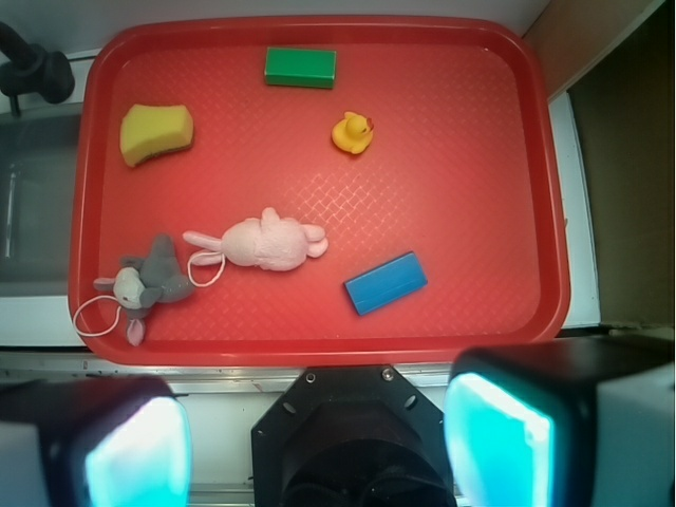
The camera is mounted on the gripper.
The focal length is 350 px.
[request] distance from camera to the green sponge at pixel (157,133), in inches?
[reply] 10.7 in
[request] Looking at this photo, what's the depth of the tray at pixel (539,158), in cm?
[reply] 29.4 cm
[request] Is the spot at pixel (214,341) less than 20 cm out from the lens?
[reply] no
